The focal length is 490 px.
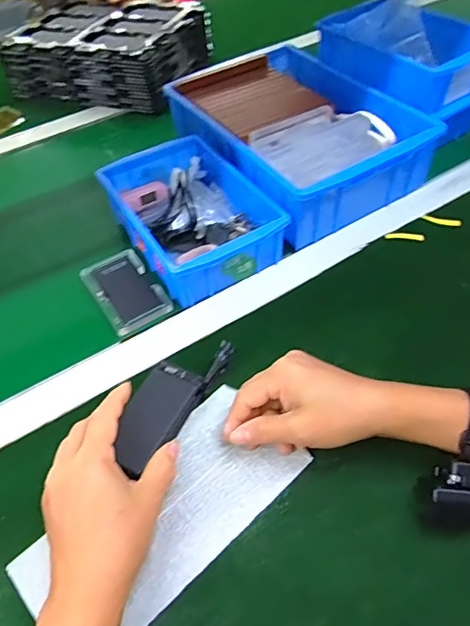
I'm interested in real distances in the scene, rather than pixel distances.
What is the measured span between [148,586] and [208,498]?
0.231 ft

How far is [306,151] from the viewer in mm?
523

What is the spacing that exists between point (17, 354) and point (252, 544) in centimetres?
64.1

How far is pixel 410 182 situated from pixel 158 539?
47.0 centimetres

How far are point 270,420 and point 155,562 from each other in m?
0.128

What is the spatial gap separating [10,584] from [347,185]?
45.2 centimetres

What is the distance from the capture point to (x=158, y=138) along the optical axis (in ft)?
3.403

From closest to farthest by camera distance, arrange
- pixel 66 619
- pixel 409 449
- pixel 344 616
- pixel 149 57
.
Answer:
pixel 66 619 < pixel 344 616 < pixel 409 449 < pixel 149 57

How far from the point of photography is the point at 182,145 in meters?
0.587

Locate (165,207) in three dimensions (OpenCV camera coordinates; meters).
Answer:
(-0.081, -0.123, 0.566)

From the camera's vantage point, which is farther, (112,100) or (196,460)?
(112,100)

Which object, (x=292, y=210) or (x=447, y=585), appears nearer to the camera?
(x=447, y=585)

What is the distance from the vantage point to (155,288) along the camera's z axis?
20.10 inches

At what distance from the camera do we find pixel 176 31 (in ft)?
2.383

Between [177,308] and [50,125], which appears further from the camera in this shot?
[50,125]

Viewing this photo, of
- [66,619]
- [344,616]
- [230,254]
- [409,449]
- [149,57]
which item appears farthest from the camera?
[149,57]

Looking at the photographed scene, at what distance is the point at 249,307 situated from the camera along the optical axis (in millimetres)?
533

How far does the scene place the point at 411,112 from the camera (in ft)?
1.870

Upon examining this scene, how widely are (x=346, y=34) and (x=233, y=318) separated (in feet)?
1.320

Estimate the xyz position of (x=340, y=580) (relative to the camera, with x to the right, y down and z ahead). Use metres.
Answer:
(0.071, 0.182, 0.331)

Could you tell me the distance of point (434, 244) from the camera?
0.538 m

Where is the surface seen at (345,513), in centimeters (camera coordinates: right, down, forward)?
(8.2, 14.8, 36.0)

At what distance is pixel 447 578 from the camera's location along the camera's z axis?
12.92 inches
